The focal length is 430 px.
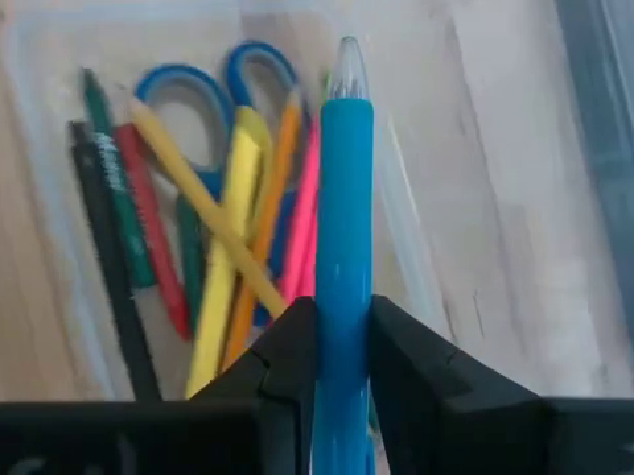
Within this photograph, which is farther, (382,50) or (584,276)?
(584,276)

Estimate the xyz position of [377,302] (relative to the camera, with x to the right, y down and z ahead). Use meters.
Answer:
(0.014, 0.015, 0.100)

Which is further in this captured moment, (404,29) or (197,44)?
(404,29)

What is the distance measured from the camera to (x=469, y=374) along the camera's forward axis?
0.221 ft

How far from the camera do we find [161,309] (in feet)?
0.556

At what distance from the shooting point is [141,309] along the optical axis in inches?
6.55

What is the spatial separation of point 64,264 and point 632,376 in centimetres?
35.2

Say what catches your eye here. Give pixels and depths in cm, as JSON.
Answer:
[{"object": "light blue pen", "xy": [344, 198], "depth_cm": 10.0}]

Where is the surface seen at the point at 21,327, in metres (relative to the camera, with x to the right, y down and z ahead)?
(-0.108, 0.033, 0.150)

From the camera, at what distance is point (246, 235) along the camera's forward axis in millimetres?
171

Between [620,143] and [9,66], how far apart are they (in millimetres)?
373

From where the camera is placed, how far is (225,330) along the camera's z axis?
168 millimetres

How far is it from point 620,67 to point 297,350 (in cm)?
36.9

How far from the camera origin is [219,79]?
188 millimetres

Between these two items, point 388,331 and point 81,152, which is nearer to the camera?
point 388,331

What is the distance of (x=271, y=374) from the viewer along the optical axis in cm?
6.5

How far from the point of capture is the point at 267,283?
0.561ft

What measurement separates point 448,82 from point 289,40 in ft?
0.326
